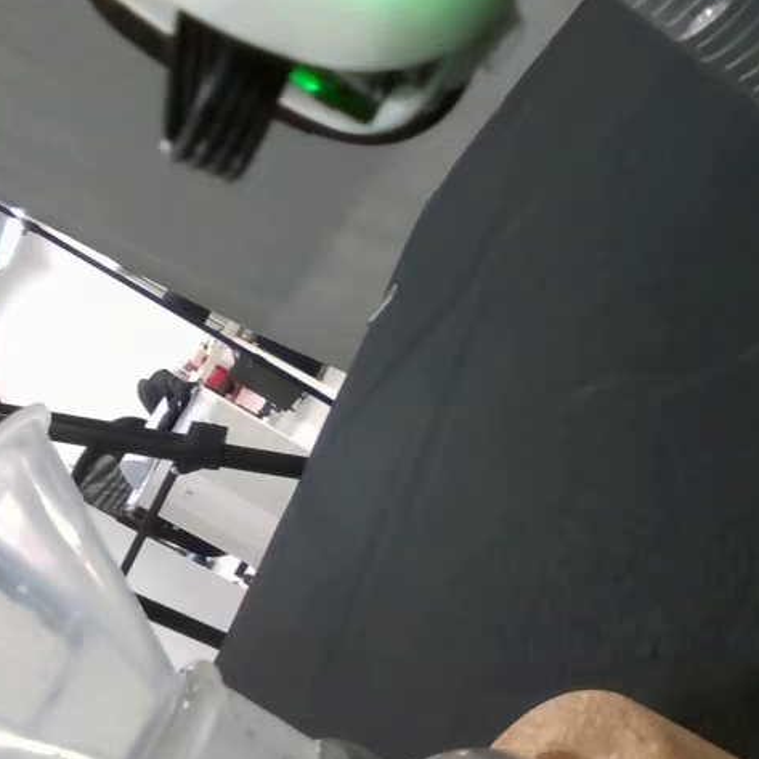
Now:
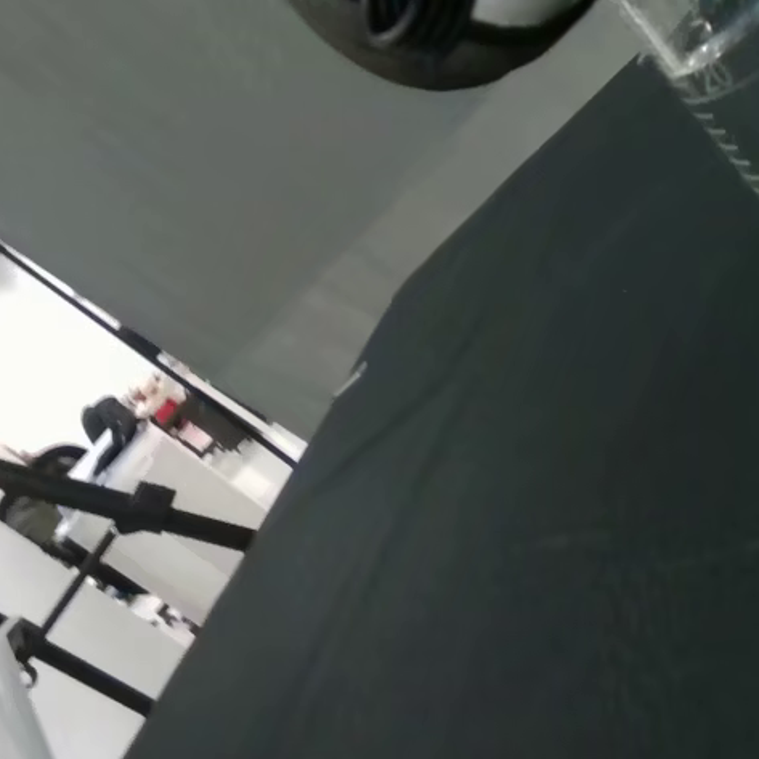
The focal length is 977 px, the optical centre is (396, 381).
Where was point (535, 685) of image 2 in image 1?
[565, 511]
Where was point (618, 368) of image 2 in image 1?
[626, 226]
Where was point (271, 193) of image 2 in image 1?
[290, 139]
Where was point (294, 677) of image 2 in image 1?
[354, 563]
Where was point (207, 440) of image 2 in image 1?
[262, 402]
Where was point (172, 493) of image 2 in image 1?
[224, 430]
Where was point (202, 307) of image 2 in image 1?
[237, 263]
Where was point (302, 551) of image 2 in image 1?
[352, 459]
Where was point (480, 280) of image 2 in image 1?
[496, 181]
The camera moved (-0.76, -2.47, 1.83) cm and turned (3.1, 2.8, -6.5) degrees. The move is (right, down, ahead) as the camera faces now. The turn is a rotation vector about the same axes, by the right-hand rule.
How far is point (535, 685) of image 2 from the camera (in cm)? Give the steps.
In image 1: (565, 511)
Lens distortion: small
Corrected for the turn = (565, 511) rotated by (-3.1, -2.8, 6.5) degrees = (499, 580)
Disparity in y = 580 - 685 = -105 px
Pixels from centre = 580 - 381 = 199 px
Depth = (focal length * move down - pixels from centre * move ahead) / disparity = (977 * (-2.47) - 199 * 1.83) / (-105) = (-2413.19 - 364.17) / (-105) = -2777.36 / (-105) = 26.5 cm
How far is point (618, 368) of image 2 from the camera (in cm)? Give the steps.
In image 1: (626, 226)
Lens distortion: small
Corrected for the turn = (626, 226) rotated by (-3.1, -2.8, 6.5) degrees = (588, 305)
Disparity in y = 305 - 368 = -63 px
Pixels from centre = 305 - 381 = -76 px
Depth = (focal length * move down - pixels from centre * move ahead) / disparity = (977 * (-2.47) - (-76) * 1.83) / (-63) = (-2413.19 - (-139.08)) / (-63) = -2274.11 / (-63) = 36.1 cm
